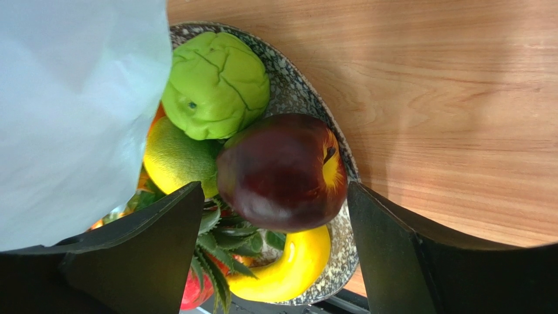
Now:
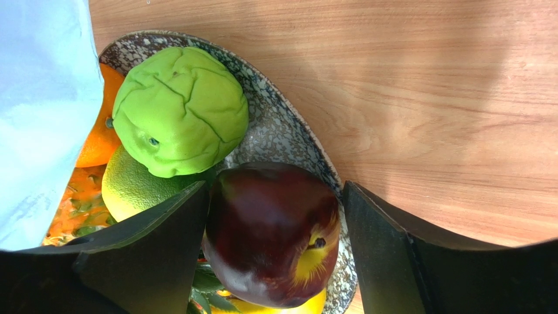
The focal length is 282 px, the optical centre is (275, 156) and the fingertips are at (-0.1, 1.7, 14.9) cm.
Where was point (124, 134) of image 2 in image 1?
[168, 100]
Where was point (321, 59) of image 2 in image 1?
[333, 43]
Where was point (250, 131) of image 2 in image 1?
[270, 108]
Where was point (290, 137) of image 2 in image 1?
[305, 111]
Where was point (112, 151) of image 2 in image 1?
[155, 122]
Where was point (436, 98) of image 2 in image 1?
[430, 72]
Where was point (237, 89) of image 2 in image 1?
[261, 66]
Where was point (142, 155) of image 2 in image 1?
[181, 119]
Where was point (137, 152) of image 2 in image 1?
[177, 116]
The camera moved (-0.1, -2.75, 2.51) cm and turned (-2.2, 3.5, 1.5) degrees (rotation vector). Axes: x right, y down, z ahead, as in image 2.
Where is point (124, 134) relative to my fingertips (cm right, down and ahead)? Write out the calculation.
In image 1: (168, 100)
Lens distortion: small
Corrected for the turn = (168, 100) rotated by (2.2, -3.5, -1.5) degrees = (145, 90)
Parallax in y = 90 − 134 = -44 px
Pixels from centre = 90 − 156 = -66 px
Depth = (focal length × move down − pixels from centre × move ahead) ÷ parallax = (282 × (-2.75) − (-66) × 2.51) ÷ (-44) = (-775.5 − (-165.66)) ÷ (-44) = -609.84 ÷ (-44) = 13.9 cm
Right of the camera = (x − centre x) × depth ÷ focal length = (124 − 275) × 13.9 ÷ 282 = -7.4 cm
Down from the camera = (y − centre y) × depth ÷ focal length = (134 − 156) × 13.9 ÷ 282 = -1.1 cm
Offset = (right, down, depth) − fingertips = (-7.4, -1.1, 13.9) − (-0.1, 1.7, 14.9) = (-7.3, -2.8, -1.0) cm
Between the fingers? no
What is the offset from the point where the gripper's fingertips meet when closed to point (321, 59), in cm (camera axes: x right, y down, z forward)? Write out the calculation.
In image 1: (333, 43)
Lens distortion: small
Corrected for the turn = (333, 43) rotated by (2.2, -3.5, -1.5) degrees = (313, 30)
Parallax in y = 30 − 59 = -29 px
Pixels from centre = 30 − 156 = -126 px
Depth = (focal length × move down − pixels from centre × move ahead) ÷ parallax = (282 × (-2.75) − (-126) × 2.51) ÷ (-29) = (-775.5 − (-316.26)) ÷ (-29) = -459.24 ÷ (-29) = 15.8 cm
Right of the camera = (x − centre x) × depth ÷ focal length = (321 − 275) × 15.8 ÷ 282 = 2.6 cm
Down from the camera = (y − centre y) × depth ÷ focal length = (59 − 156) × 15.8 ÷ 282 = -5.4 cm
Offset = (right, down, depth) − fingertips = (2.6, -5.4, 15.8) − (-0.1, 1.7, 14.9) = (2.7, -7.1, 0.9) cm
Between the fingers? no
